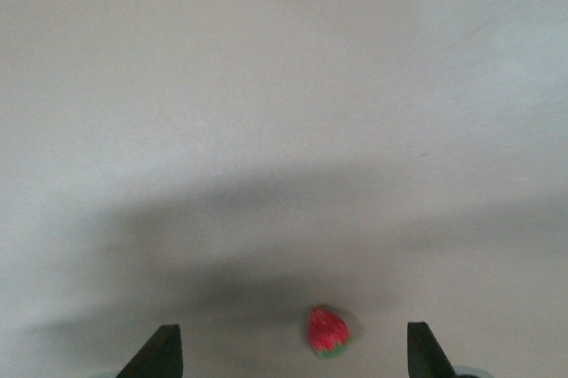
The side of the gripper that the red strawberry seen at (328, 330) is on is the right.
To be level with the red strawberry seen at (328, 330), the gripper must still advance 4.8 in.
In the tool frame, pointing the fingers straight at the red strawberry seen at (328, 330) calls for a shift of 0.7 in right and 2.5 in down.
